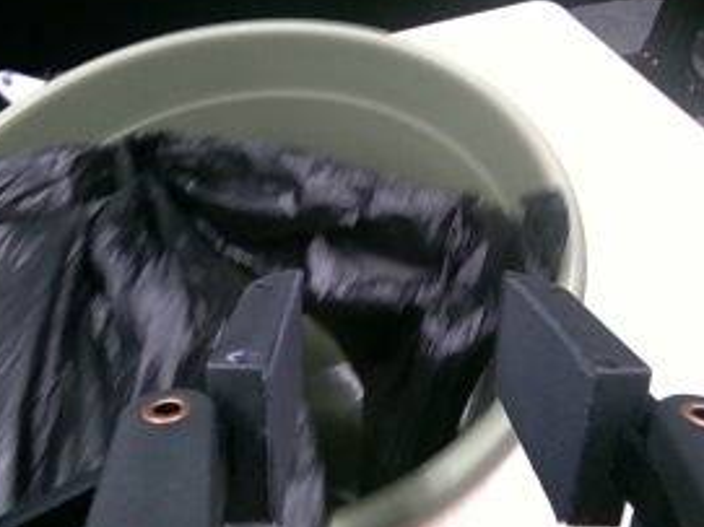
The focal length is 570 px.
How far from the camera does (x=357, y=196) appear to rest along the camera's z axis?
7.58 inches

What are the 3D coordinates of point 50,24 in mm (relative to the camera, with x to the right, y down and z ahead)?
(-583, -463, 1085)

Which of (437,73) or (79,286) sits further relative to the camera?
(437,73)

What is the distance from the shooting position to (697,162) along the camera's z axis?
0.45 meters

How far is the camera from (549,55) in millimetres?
556

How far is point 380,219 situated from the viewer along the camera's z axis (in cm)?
18.8

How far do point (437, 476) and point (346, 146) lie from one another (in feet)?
0.55

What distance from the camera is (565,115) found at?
1.629 feet

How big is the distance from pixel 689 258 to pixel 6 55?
123.3 cm

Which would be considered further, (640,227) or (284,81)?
(640,227)

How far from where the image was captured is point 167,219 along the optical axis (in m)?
0.17

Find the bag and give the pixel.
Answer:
(185,260)

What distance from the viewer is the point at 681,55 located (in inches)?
57.61

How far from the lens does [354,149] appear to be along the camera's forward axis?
26.0cm

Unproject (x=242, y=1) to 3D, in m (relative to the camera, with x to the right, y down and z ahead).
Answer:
(-0.223, -0.536, 1.155)

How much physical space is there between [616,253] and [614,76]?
21.7cm

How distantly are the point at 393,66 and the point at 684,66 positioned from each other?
157.7cm

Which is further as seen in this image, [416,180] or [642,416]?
[416,180]
